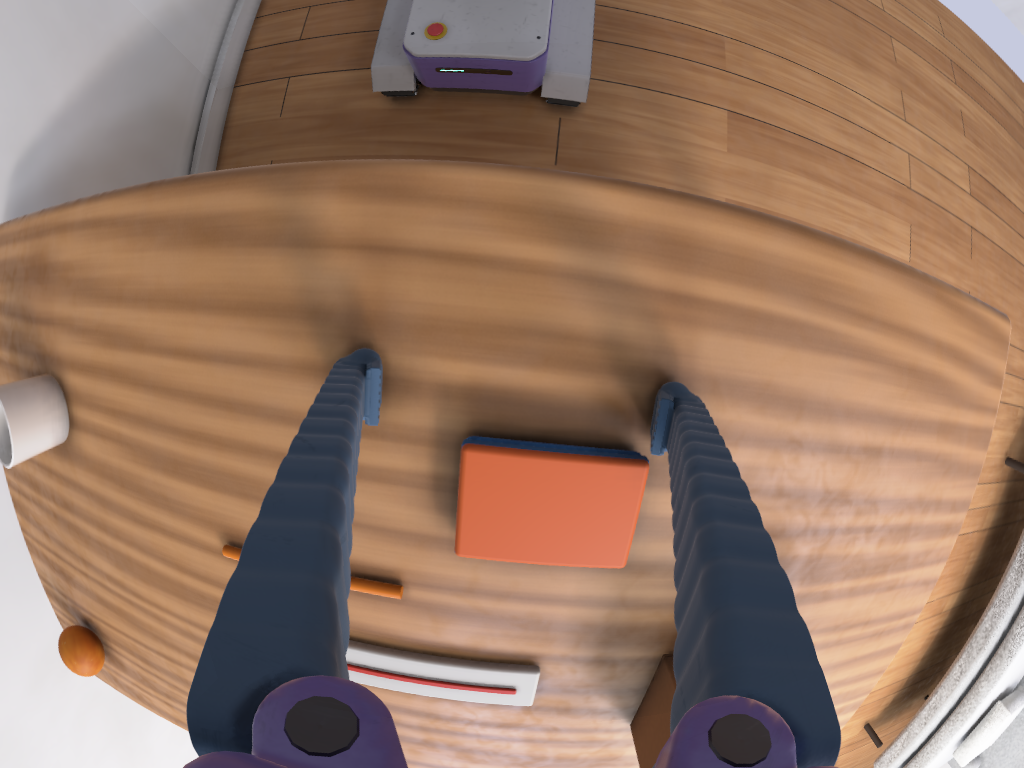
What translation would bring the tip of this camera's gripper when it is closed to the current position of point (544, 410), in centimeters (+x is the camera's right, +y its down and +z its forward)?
(1.8, 0.9, 0.2)

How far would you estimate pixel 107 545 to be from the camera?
0.35 metres

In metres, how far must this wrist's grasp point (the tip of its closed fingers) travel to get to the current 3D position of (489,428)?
0.03

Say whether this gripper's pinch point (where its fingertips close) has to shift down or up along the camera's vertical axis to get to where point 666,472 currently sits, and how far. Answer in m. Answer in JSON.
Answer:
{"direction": "down", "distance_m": 0.058}

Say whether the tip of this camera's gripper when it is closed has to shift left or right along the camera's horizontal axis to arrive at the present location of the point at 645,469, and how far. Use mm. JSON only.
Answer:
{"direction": "right", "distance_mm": 87}

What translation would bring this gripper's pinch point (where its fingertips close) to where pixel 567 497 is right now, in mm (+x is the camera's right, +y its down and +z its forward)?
(33, 68, -15)

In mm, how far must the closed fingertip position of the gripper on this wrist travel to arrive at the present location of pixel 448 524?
116

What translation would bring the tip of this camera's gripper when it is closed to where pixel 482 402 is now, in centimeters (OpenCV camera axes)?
(-2.5, 0.4, 0.2)

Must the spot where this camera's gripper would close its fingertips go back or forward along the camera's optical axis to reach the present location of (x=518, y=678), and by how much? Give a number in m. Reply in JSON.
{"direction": "forward", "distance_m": 0.043}

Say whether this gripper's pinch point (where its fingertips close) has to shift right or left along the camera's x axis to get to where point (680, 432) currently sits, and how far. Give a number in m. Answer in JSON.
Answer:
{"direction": "right", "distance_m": 0.082}

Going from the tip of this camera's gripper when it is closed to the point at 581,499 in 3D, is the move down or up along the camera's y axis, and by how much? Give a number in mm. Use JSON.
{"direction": "down", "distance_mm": 70}

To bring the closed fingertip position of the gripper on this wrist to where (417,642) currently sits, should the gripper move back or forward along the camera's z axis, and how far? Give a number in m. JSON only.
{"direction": "forward", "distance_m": 0.049}

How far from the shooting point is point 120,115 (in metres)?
0.56

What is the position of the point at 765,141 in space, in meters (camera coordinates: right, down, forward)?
(0.688, -0.658, 0.914)

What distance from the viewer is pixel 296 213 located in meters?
0.28

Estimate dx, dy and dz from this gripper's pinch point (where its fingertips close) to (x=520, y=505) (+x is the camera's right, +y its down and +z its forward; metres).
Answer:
(0.001, 0.074, -0.013)

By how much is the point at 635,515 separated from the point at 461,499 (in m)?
0.12

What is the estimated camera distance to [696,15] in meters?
0.84

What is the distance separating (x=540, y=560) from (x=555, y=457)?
3.23 inches

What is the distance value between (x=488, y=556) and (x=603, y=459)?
10.9cm
